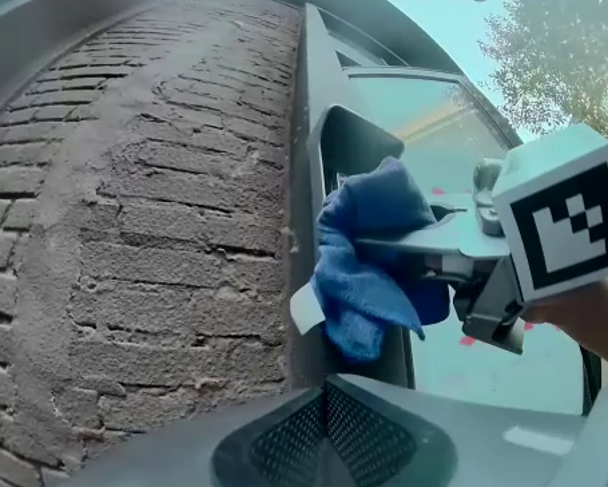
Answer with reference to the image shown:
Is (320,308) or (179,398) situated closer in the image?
(320,308)

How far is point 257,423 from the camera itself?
0.189 feet

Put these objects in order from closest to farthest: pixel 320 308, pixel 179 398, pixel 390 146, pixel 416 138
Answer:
pixel 320 308 < pixel 179 398 < pixel 390 146 < pixel 416 138

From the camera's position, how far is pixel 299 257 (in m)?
0.26

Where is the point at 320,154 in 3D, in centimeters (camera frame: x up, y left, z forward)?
(10.5, -1.8, 23.4)

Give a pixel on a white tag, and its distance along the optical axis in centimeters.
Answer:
[301,308], 15.8 centimeters

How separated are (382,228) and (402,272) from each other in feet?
0.13

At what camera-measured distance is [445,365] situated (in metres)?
0.35

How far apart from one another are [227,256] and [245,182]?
0.15 meters

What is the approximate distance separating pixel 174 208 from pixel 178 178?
6.0 centimetres

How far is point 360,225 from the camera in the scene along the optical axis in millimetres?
157

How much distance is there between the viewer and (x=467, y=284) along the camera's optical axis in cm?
12.2

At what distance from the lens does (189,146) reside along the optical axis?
0.35 m

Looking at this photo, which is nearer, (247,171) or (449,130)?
(247,171)

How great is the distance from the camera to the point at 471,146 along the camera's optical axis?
629 millimetres

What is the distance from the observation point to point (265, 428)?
0.05 metres

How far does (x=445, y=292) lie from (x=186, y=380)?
1.009 ft

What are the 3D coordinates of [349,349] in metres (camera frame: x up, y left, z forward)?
(-0.080, -0.034, 0.136)
